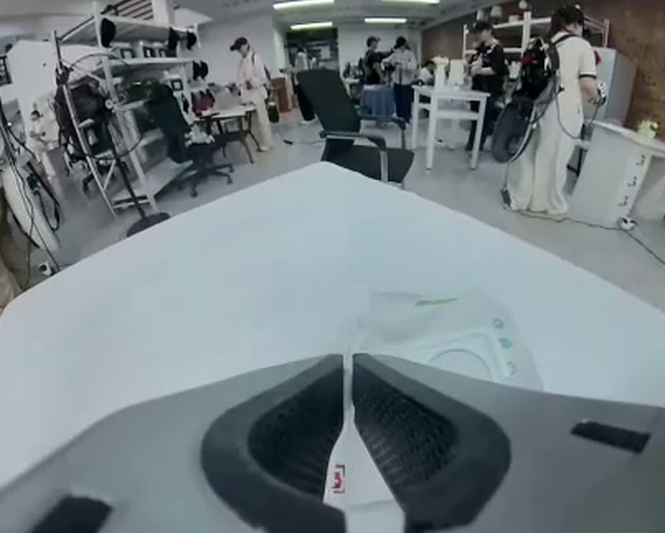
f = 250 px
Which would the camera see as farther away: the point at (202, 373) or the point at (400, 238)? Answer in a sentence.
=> Between the point at (202, 373) and the point at (400, 238), the more distant from the lens is the point at (400, 238).
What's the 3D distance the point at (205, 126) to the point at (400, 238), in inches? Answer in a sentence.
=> Measured in 3D, the distance from the point at (205, 126) to the point at (400, 238) is 121.8 inches.
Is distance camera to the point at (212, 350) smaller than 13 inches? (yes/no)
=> Yes
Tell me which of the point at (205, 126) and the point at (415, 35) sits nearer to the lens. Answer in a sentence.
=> Of the point at (205, 126) and the point at (415, 35), the camera is closer to the point at (205, 126).
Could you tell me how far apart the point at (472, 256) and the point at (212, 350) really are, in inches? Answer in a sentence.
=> The point at (472, 256) and the point at (212, 350) are 11.9 inches apart.
